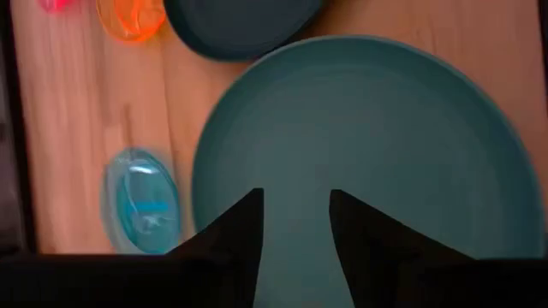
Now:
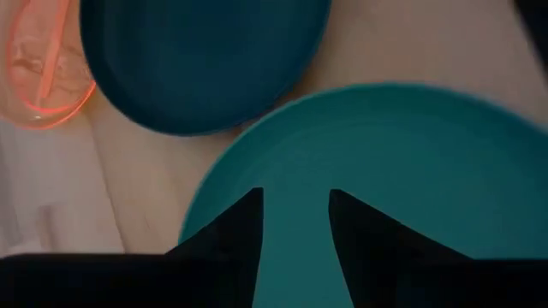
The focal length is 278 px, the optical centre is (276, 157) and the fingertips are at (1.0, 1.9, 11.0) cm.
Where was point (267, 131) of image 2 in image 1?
[271, 66]
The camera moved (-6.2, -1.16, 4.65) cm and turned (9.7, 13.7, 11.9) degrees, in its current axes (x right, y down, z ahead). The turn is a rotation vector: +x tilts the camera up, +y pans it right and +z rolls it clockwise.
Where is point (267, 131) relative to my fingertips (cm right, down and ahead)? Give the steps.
Match in image 1: (271, 66)
Lens distortion: small
Without the rotation = (271, 66) rotated by (-9.7, -13.7, -11.9) degrees = (191, 123)
Parallax in x = 191 − 267 = -76 px
Pixels from centre = 191 − 276 = -85 px
Depth = (focal length × move right − pixels from centre × move ahead) / parallax = (278 × (-6.2) − (-85) × 4.65) / (-76) = (-1723.6 − (-395.25)) / (-76) = -1328.35 / (-76) = 17.5 cm
Right of the camera = (x − centre x) × depth / focal length = (267 − 276) × 17.5 / 278 = -0.6 cm
Down from the camera = (y − centre y) × depth / focal length = (131 − 157) × 17.5 / 278 = -1.6 cm
From the fingertips = (right, down, depth) − fingertips = (-0.6, -1.6, 17.5) − (1.0, 1.9, 11.0) = (-1.6, -3.5, 6.5) cm
Is that point where the fingertips would close? no
